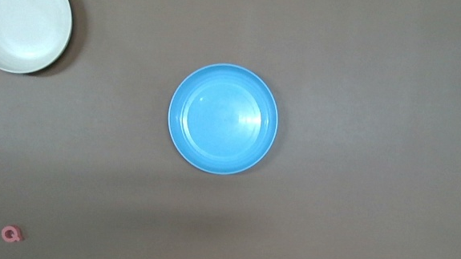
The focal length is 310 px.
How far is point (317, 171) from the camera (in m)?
0.582
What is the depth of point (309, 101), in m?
0.572
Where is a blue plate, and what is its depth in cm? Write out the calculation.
Position in the image: (223, 111)
Endpoints: (223, 64), (223, 174)
Apparent size = 174 - 64 = 110 px
Real size ≈ 19.7 cm
Depth = focal length · real size / apparent size = 310 · 19.7 / 110 = 55.5 cm
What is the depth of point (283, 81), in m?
0.572
